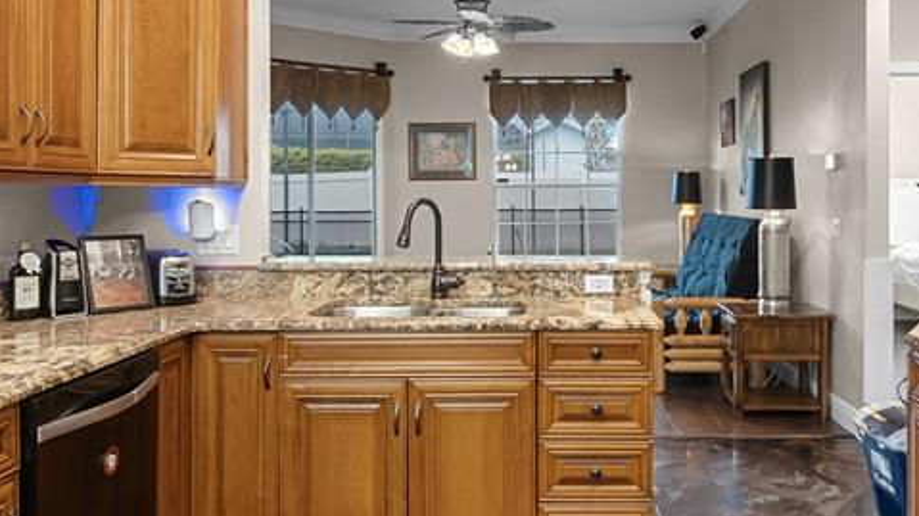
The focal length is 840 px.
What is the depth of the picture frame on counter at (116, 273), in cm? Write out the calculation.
Opposite edges: (111, 234), (122, 311)
Real size ≈ 27.4 cm
Apparent size = sqrt((122 - 111)^2 + (311 - 234)^2) = 78 px
Depth = focal length * real size / apparent size = 840 * 27.4 / 78 = 295.1 cm
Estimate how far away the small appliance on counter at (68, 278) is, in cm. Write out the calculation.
Opposite edges: (61, 239), (68, 315)
Real size ≈ 25.6 cm
Apparent size = sqrt((68 - 61)^2 + (315 - 239)^2) = 76 px
Depth = focal length * real size / apparent size = 840 * 25.6 / 76 = 282.9 cm
